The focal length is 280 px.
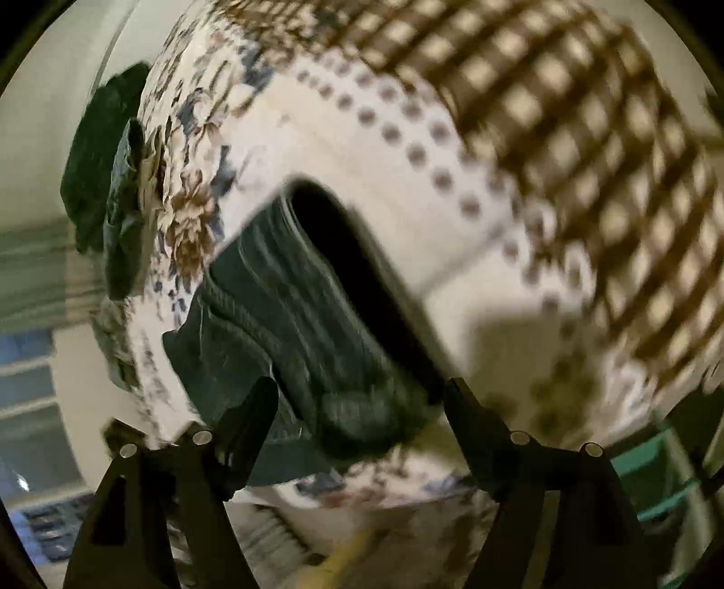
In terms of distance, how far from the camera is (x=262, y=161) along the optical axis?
176 mm

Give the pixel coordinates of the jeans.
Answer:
(307, 312)

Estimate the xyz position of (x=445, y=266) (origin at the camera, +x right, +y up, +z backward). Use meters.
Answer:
(0.042, 0.020, -0.133)

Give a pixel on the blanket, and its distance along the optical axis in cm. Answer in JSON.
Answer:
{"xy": [407, 204], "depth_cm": 13.2}

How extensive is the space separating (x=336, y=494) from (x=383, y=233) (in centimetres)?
24.9

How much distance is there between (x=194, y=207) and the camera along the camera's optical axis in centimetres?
25.0

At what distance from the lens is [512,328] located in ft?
0.416

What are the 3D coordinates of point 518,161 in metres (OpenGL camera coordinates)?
(0.072, 0.066, -0.100)

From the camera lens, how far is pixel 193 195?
0.251 meters

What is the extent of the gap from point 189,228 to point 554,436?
37.5 cm

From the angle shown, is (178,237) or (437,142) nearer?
(437,142)

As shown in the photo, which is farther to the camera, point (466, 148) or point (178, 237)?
point (178, 237)

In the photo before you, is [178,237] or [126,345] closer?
[178,237]

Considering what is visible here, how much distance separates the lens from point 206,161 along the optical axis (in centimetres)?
22.6

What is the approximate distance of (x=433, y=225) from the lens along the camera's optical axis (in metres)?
0.129

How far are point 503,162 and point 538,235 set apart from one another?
3.7 cm

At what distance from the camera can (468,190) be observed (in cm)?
11.5

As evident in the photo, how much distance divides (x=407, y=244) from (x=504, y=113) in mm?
86

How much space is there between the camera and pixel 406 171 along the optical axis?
0.127 metres
